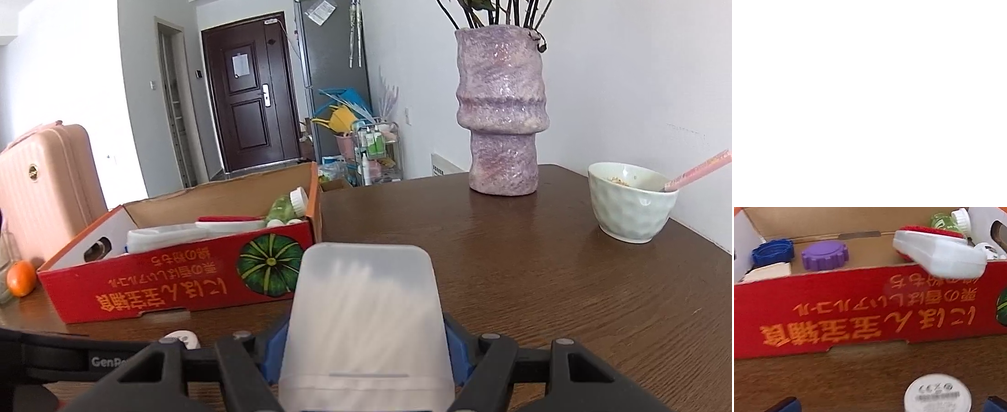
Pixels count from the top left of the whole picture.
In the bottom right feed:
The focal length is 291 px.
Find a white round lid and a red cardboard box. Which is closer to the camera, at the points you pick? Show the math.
White round lid: at (937, 404), depth ~ 16.7 cm
Red cardboard box: at (856, 318), depth ~ 19.4 cm
Depths: 16.7 < 19.4
Closer: white round lid
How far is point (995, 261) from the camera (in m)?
0.176
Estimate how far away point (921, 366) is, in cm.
20.3
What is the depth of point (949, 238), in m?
0.121
